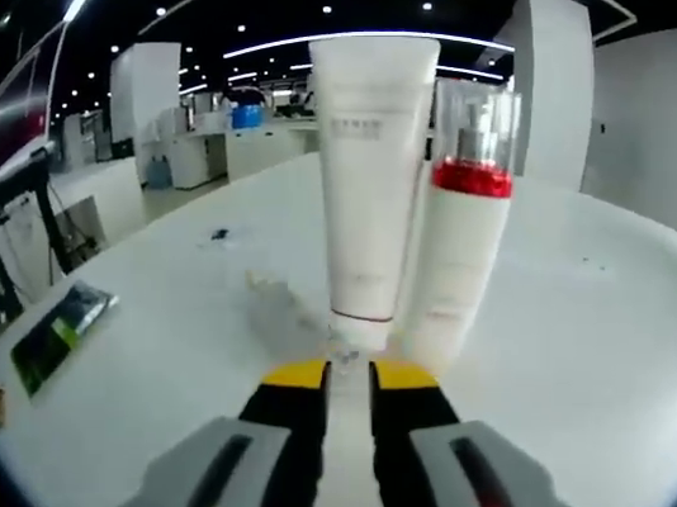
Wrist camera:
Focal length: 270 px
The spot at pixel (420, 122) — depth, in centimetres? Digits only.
10.5

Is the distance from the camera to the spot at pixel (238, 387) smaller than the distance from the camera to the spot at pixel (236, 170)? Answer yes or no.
Yes

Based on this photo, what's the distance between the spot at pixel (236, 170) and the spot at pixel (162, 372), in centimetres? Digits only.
298.4

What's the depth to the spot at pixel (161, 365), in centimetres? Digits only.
14.8

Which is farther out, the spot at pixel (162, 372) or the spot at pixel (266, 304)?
spot at pixel (266, 304)

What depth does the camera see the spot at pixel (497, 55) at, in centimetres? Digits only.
316.6

